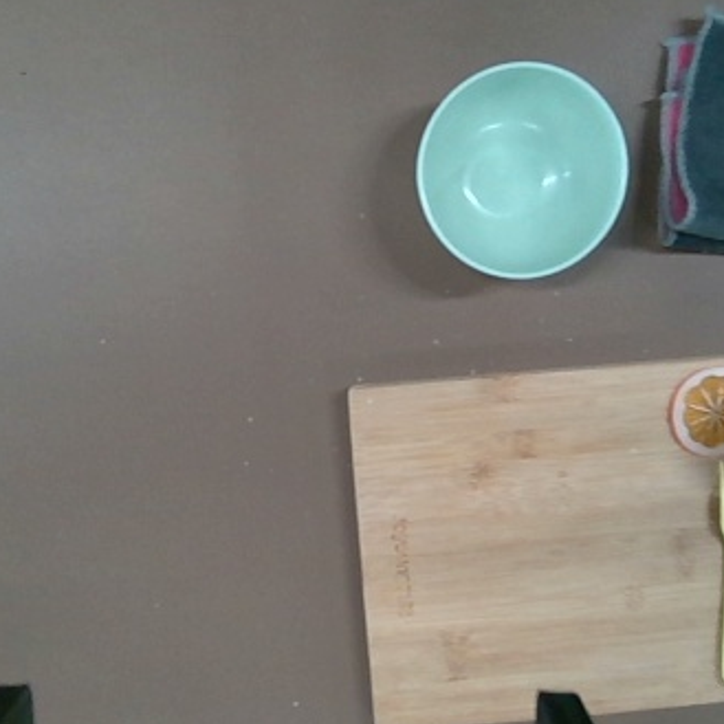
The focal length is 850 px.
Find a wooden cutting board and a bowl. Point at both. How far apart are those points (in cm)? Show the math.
Wooden cutting board: at (542, 546), depth ≈ 55.7 cm
Bowl: at (522, 157), depth ≈ 51.4 cm
Difference in the image plane ≈ 24.4 cm
Depth difference = 55.7 - 51.4 = 4.3 cm
Straight-line distance = sqrt(difference in the image plane^2 + depth difference^2) = sqrt(24.4^2 + 4.3^2) = 24.8 cm
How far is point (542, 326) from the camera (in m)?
0.548
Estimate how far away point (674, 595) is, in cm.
56.5
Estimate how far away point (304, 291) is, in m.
0.541
